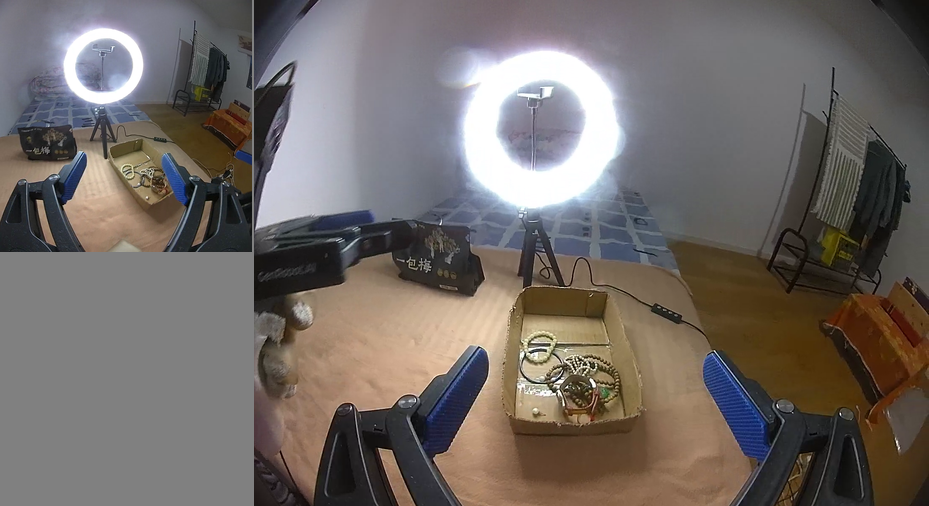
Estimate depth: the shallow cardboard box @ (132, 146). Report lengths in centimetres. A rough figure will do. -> around 50 centimeters
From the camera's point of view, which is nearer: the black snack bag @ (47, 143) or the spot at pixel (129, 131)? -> the black snack bag @ (47, 143)
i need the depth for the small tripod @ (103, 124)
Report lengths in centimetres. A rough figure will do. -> around 45 centimeters
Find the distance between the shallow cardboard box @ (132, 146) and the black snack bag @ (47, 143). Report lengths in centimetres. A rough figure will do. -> around 35 centimeters
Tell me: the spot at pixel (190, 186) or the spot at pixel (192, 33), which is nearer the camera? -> the spot at pixel (190, 186)
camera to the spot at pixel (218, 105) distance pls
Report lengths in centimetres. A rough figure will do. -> around 247 centimeters
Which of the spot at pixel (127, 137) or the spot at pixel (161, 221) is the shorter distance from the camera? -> the spot at pixel (161, 221)
